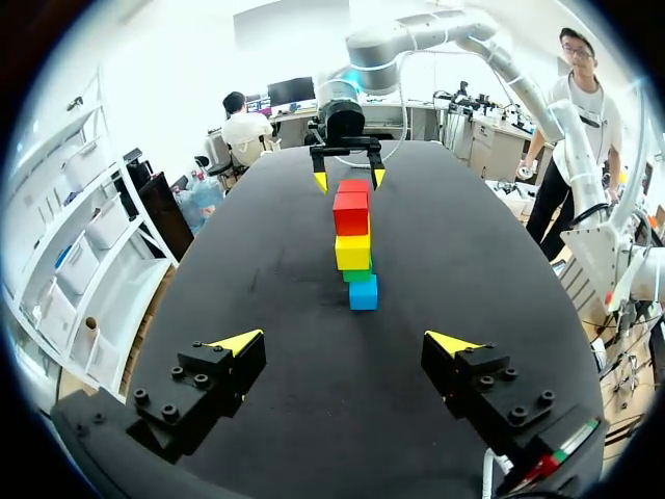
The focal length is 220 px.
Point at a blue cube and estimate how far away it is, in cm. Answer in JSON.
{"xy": [364, 293], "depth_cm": 22.9}
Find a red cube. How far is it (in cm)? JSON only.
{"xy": [349, 207], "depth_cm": 18.9}
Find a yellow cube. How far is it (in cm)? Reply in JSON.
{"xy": [351, 248], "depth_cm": 19.6}
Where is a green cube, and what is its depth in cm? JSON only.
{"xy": [351, 276], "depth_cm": 23.0}
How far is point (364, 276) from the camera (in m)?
0.229
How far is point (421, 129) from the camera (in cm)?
240.8
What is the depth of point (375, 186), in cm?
37.3
